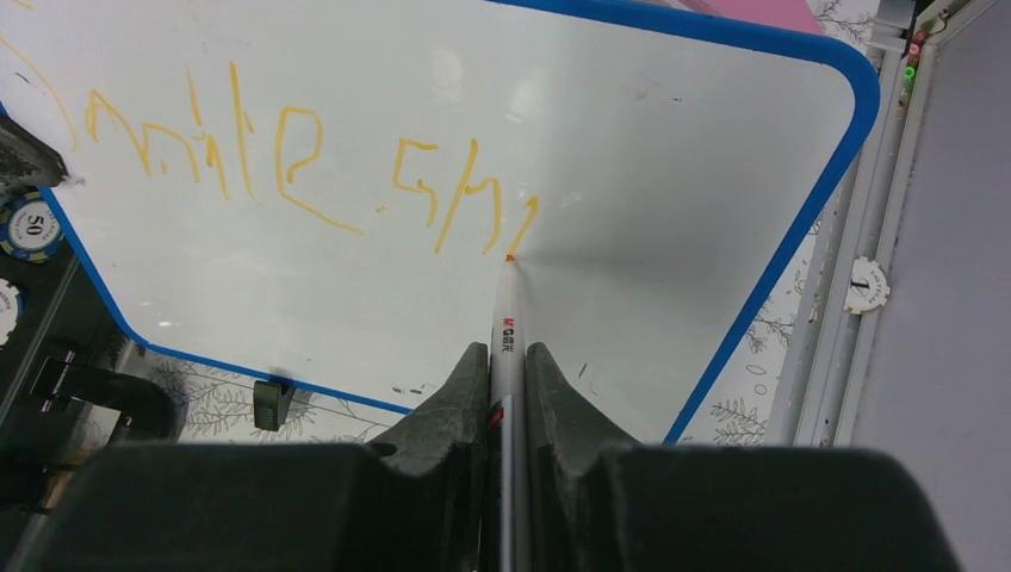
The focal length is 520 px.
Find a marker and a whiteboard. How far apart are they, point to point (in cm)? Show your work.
Marker: at (507, 509), depth ≈ 9.0 cm
Whiteboard: at (321, 149), depth ≈ 18.0 cm
Gap across the image ≈ 11.0 cm
Depth gap = 18.0 - 9.0 = 9.0 cm
Straight-line distance = √(gap across the image² + depth gap²) = √(11.0² + 9.0²) = 14.2 cm
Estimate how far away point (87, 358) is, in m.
0.28
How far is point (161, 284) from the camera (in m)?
0.25
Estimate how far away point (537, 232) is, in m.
0.19
